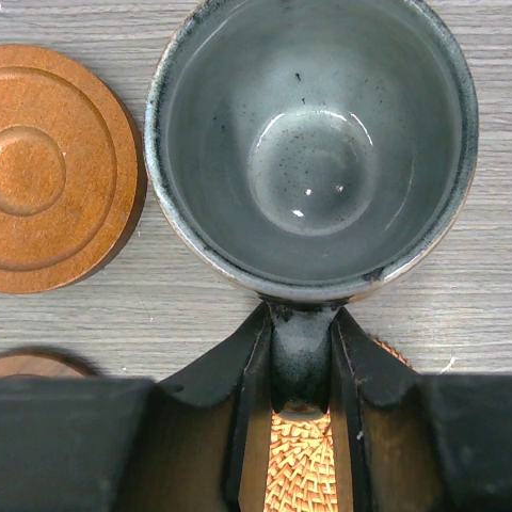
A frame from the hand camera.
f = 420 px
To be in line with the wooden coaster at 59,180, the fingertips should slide 4.4 inches left.
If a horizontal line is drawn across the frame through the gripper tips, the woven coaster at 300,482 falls below it.
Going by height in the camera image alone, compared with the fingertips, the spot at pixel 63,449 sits lower.
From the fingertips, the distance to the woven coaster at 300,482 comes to 3.7 inches.
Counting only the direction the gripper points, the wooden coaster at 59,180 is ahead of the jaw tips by 2.6 inches.
